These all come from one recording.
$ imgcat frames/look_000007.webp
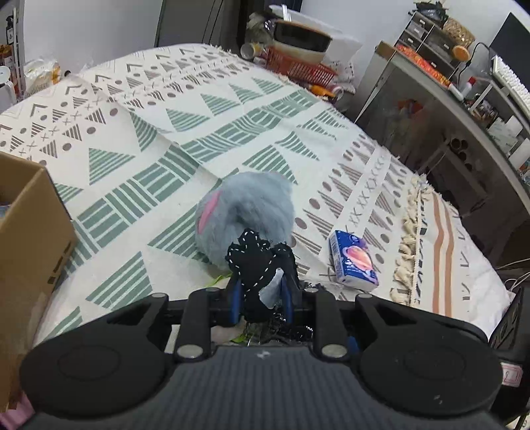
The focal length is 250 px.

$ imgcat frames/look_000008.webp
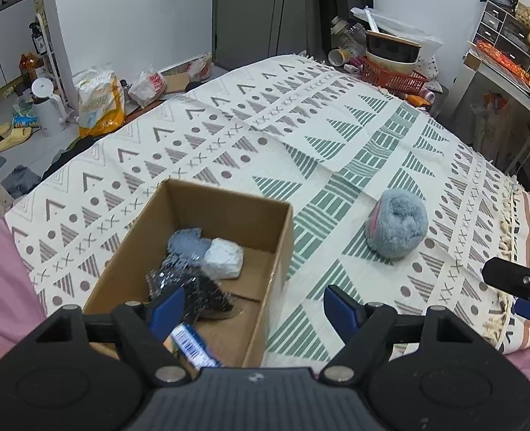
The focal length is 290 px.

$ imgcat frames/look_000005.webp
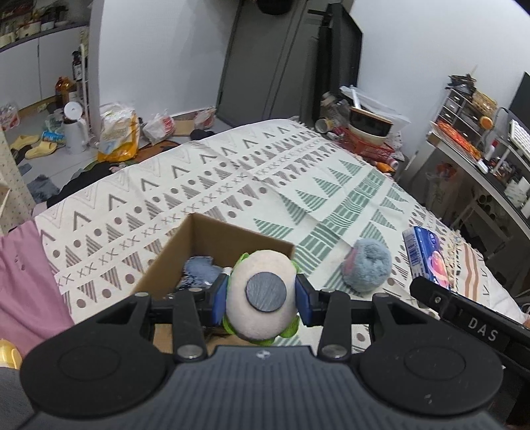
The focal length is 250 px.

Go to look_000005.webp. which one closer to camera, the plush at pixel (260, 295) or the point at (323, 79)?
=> The plush at pixel (260, 295)
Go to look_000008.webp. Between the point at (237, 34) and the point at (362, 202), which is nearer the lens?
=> The point at (362, 202)
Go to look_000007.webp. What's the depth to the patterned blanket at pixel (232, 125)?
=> 36.9cm
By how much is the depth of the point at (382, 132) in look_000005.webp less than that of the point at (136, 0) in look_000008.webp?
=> 26.3cm
